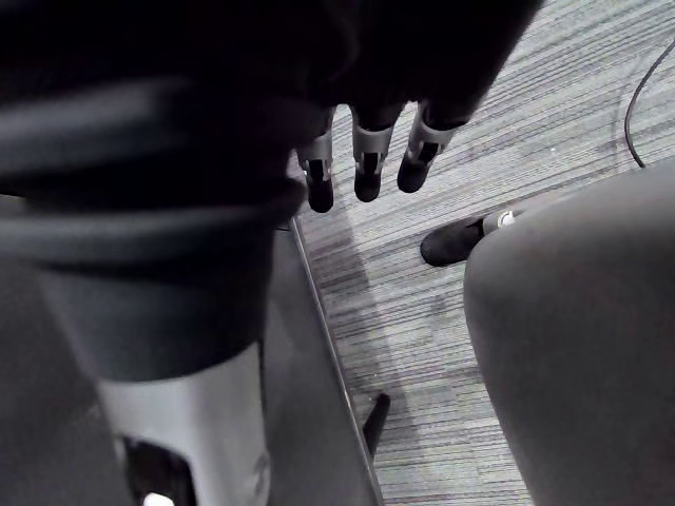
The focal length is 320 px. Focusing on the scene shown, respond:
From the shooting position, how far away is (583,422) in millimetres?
135

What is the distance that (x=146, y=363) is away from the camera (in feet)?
0.198

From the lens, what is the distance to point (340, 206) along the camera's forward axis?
2.287 ft

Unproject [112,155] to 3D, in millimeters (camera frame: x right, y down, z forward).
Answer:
(-32, -16, 48)

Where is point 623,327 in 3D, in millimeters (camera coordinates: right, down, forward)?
(111, 23, 119)

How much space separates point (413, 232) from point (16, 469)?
24.38 inches

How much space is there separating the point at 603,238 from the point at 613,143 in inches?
23.17

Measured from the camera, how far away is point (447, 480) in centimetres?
64.0

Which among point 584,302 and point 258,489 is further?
point 584,302

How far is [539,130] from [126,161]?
70.1 centimetres

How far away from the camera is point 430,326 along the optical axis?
0.647m

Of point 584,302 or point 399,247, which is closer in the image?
point 584,302

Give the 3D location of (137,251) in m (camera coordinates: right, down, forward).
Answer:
(-0.031, -0.002, 0.053)

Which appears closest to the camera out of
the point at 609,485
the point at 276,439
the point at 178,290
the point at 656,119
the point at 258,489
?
the point at 178,290

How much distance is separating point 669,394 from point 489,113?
2.020ft

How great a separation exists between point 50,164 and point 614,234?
0.176 meters

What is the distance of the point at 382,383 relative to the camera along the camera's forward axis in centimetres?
68.2

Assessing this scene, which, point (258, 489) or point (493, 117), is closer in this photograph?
point (258, 489)

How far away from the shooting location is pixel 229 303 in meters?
0.064

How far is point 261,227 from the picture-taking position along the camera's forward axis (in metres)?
0.062

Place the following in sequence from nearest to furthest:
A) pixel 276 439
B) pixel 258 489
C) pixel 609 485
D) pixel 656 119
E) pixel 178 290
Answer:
pixel 178 290, pixel 258 489, pixel 609 485, pixel 276 439, pixel 656 119

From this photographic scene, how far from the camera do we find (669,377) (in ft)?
0.342

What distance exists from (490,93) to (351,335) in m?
0.547
